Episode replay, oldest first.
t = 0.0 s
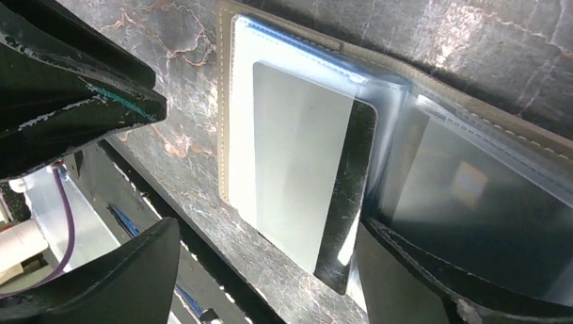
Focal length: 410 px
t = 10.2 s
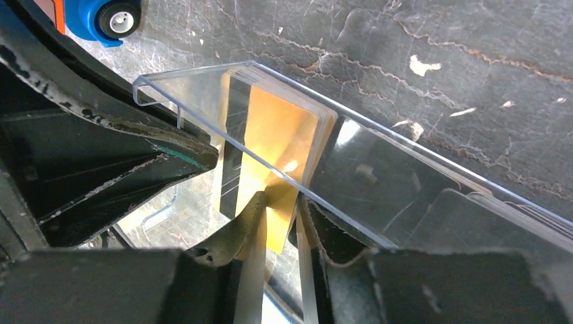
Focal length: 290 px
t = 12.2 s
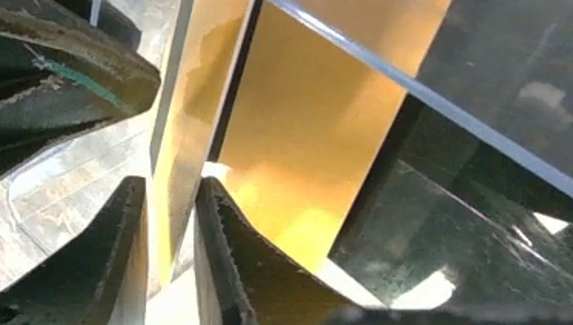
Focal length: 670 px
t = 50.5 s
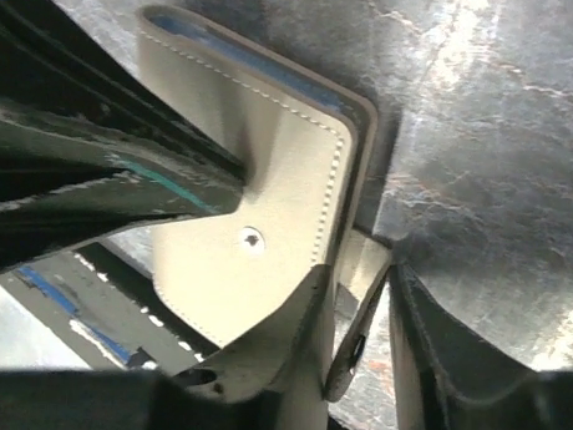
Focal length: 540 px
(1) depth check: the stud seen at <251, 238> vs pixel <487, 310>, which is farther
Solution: The stud seen at <251, 238>
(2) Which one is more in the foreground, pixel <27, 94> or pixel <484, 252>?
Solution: Pixel <27, 94>
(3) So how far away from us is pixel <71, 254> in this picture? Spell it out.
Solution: Thirty-two centimetres
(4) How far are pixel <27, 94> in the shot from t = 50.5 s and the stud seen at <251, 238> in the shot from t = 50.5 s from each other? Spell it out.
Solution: Nine centimetres
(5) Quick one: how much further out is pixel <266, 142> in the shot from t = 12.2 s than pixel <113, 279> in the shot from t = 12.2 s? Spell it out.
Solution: Eight centimetres
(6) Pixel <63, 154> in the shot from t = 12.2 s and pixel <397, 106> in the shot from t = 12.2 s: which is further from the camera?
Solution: Pixel <63, 154> in the shot from t = 12.2 s
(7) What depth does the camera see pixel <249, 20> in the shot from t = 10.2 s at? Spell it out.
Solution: Fourteen centimetres
